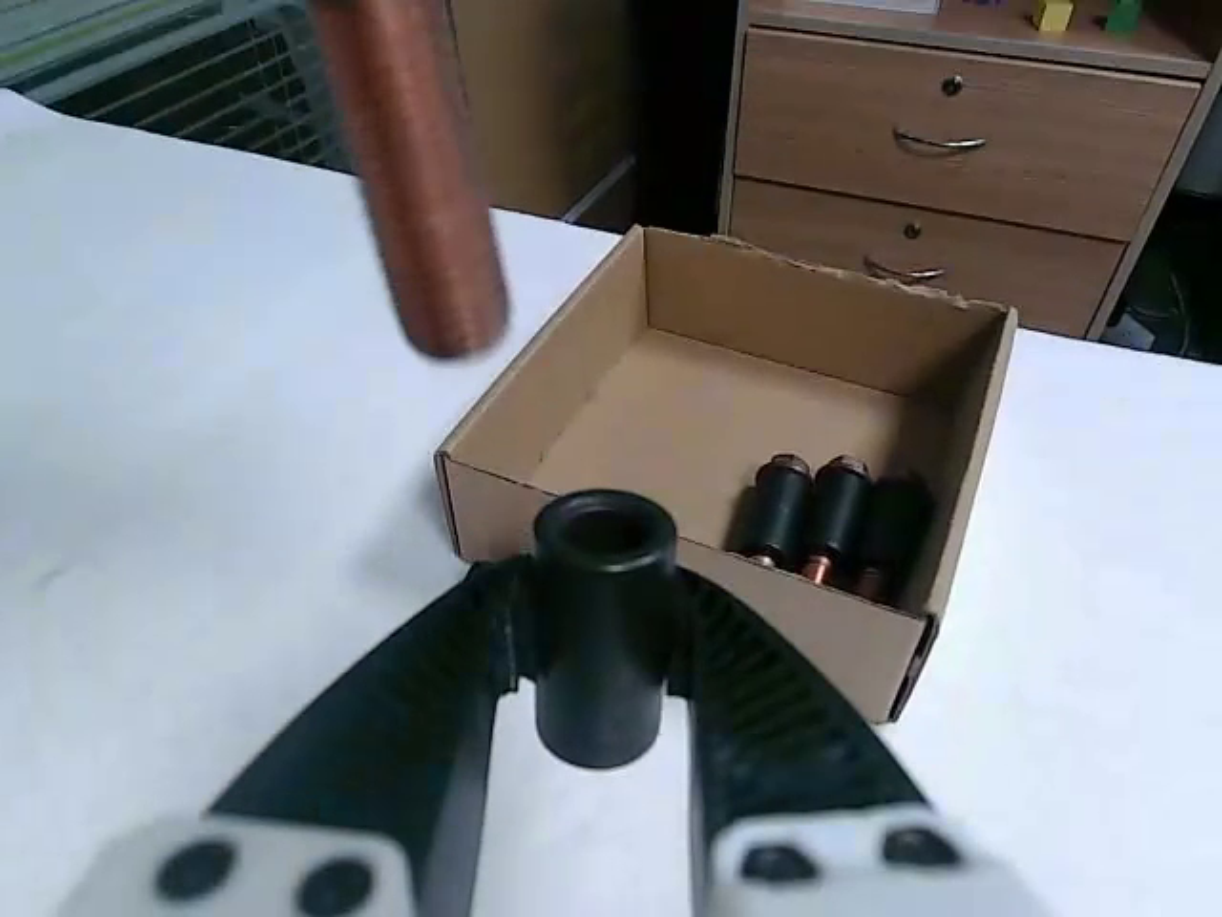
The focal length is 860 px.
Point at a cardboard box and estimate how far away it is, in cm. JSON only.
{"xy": [701, 358], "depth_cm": 37.7}
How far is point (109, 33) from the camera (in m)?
0.737
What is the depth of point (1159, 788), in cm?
24.1
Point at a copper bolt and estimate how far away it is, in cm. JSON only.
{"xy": [392, 67], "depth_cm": 5.8}
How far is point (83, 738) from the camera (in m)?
0.249
